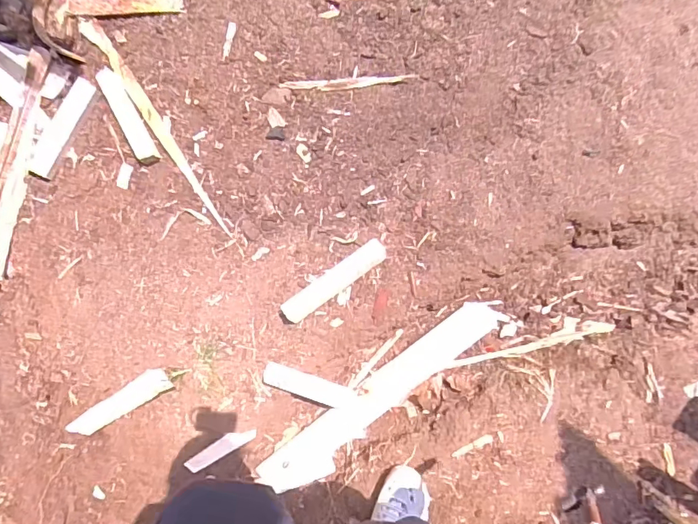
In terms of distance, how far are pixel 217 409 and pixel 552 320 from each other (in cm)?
94.9

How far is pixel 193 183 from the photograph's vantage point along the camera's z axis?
49.24 inches

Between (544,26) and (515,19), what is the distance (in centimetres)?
7.8

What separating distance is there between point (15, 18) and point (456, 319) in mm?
1708

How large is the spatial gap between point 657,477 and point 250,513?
3.407 ft

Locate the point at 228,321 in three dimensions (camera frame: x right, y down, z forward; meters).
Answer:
(-0.315, 0.154, 1.204)

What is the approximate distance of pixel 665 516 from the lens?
3.838 feet

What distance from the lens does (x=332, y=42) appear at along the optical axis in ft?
4.30

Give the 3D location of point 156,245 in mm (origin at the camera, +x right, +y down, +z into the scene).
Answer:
(-511, -43, 1214)

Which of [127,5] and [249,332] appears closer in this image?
[249,332]

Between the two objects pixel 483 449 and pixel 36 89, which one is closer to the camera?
pixel 483 449

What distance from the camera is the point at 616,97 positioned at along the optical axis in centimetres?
131.4

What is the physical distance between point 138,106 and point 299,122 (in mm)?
467

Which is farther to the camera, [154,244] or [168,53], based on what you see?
[168,53]

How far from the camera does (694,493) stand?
118.2cm

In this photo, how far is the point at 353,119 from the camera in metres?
1.27

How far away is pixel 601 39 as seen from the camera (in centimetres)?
134.2

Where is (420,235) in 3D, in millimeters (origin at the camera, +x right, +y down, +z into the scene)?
(182, -69, 1238)

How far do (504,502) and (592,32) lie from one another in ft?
4.11

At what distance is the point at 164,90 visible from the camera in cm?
131.9

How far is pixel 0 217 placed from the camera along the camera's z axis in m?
1.27
